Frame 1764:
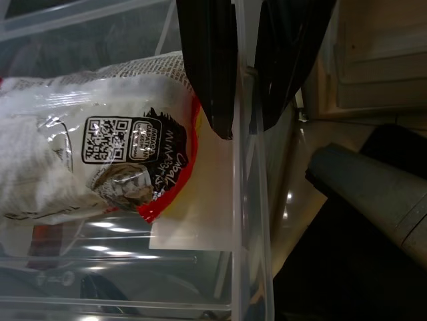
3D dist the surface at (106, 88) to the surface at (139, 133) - 0.03 m.
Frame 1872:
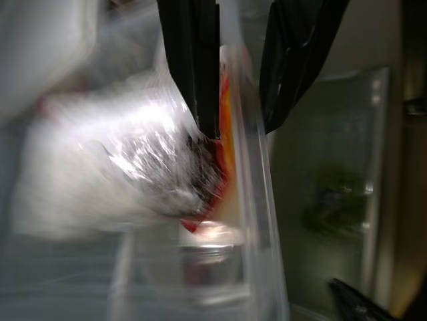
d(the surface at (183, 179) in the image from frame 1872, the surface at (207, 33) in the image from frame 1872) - 0.06 m.
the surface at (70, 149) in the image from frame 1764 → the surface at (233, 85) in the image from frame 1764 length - 0.06 m.
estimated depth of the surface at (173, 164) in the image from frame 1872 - 0.11 m.
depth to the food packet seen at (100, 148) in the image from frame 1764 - 0.09 m.
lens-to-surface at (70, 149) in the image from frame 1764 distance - 0.09 m.
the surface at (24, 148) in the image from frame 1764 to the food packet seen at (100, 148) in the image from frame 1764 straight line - 0.04 m.
